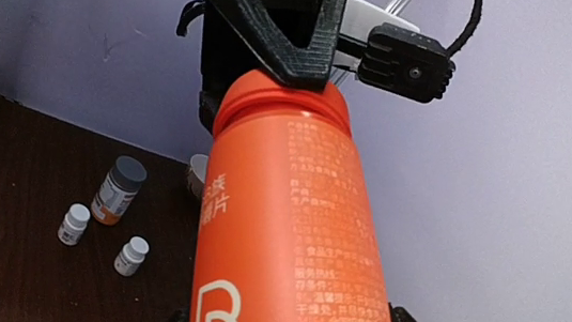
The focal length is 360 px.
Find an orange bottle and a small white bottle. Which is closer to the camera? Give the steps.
Orange bottle: at (292, 317), depth ≈ 6.5 cm
Small white bottle: at (127, 261), depth ≈ 44.6 cm
Comparison: 6.5 < 44.6
Answer: orange bottle
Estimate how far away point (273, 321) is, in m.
0.064
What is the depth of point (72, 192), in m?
0.508
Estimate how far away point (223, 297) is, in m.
0.072
